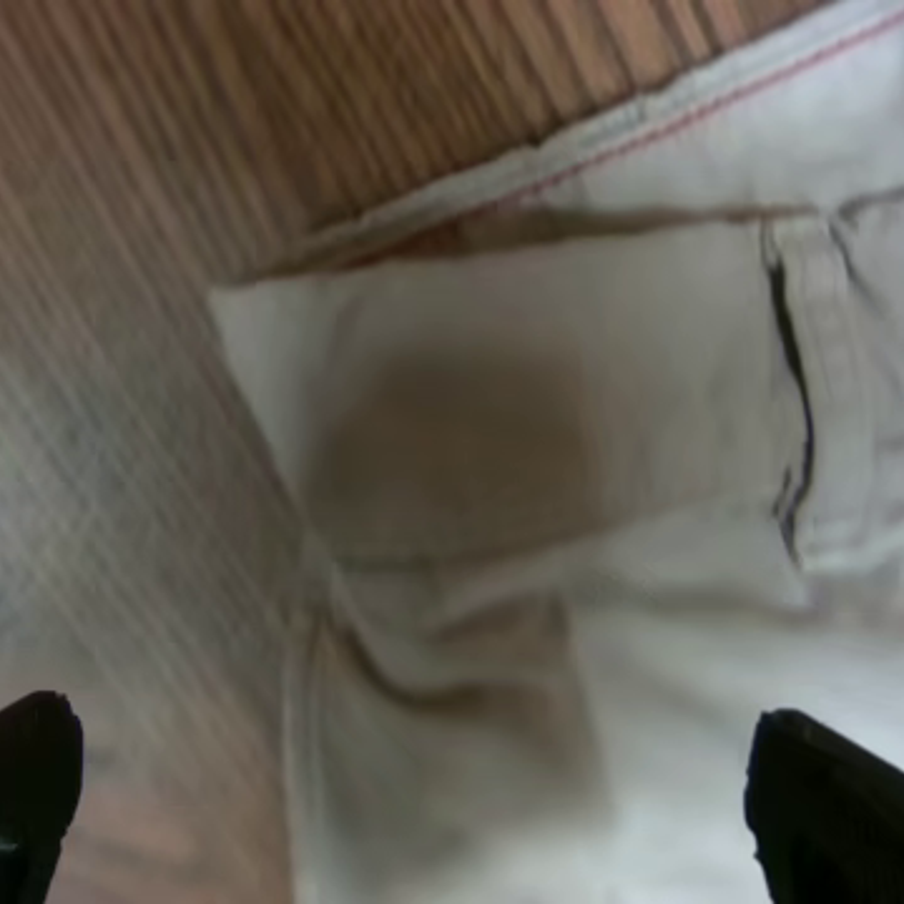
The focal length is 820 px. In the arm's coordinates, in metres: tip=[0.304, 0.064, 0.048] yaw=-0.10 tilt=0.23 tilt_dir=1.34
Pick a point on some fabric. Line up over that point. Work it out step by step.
Fabric: at (681, 513)
Spot straight below the gripper: (405, 566)
Error right in the picture ≈ 0.051 m
Error up in the picture ≈ 0.011 m
Picture right, in the arm's axes = (cos(yaw), sin(yaw)) = (cos(-0.10), sin(-0.10)) = (0.995, -0.100)
Picture up, in the arm's axes = (-sin(yaw), cos(yaw)) = (0.100, 0.995)
Move = error right · picture right + error up · picture up = 0.051 · (0.995, -0.100) + 0.011 · (0.100, 0.995) = (0.052, 0.006) m
Goal = tip + move = (0.304, 0.064) + (0.052, 0.006) = (0.356, 0.070) m
Distance to move = √(0.052² + 0.006²) = 0.052 m
Already lined up (within 0.02 m)? 0.052 ≥ 0.02, so no
